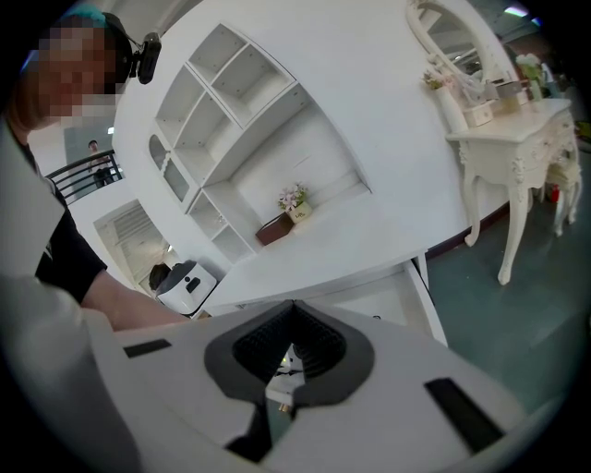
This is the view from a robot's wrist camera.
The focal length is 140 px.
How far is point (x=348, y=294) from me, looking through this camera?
approximately 368 millimeters
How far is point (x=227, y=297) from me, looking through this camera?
approximately 543 millimeters
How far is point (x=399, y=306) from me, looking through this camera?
approximately 246 millimeters
